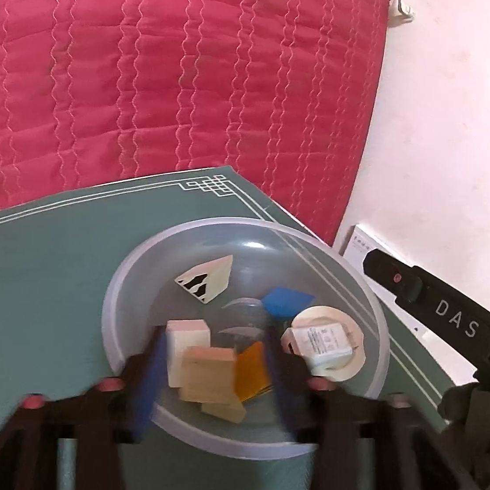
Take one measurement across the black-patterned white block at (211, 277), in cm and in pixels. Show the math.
Real size ≈ 4.7 cm
Opposite edges: (188, 293), (232, 263)
Apparent size = √((232 - 188)² + (293 - 263)²) = 53 px
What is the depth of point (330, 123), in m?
0.551
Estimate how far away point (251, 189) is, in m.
0.412
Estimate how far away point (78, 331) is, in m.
0.195
